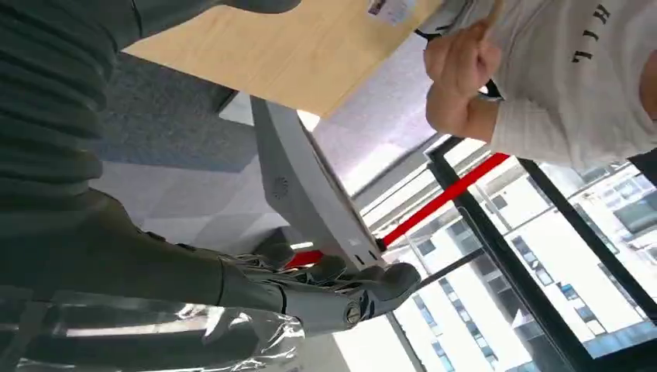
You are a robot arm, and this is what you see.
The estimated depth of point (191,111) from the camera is 1.48m.
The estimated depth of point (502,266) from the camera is 2.95m.
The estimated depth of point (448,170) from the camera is 3.32m.
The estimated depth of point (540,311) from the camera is 2.74m.
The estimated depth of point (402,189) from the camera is 3.70m.
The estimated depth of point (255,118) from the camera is 1.45m.
